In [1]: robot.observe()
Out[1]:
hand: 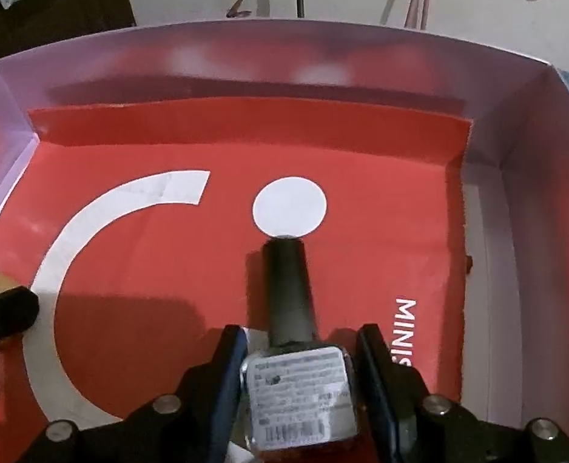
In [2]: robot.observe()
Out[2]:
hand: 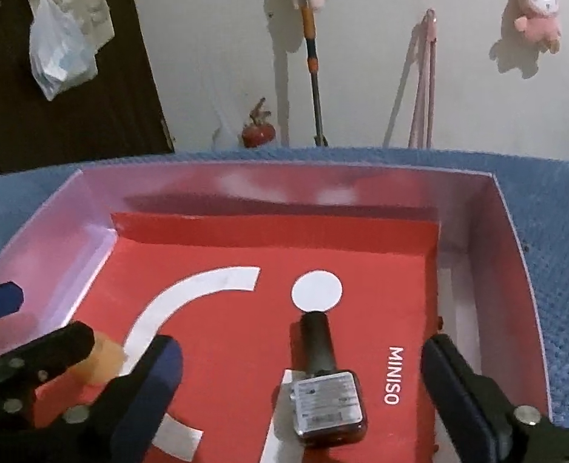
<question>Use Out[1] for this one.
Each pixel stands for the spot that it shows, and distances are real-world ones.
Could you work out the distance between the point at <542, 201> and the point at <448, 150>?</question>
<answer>Best guess: 5.3 cm.</answer>
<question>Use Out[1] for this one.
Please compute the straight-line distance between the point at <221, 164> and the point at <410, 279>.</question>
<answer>Straight line: 10.4 cm.</answer>
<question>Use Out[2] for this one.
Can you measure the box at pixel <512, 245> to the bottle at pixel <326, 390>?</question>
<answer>Roughly 11.5 cm.</answer>
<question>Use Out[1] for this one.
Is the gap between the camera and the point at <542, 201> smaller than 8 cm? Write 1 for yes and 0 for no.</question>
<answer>0</answer>
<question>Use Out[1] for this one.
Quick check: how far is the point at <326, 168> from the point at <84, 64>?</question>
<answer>roughly 14.4 cm</answer>
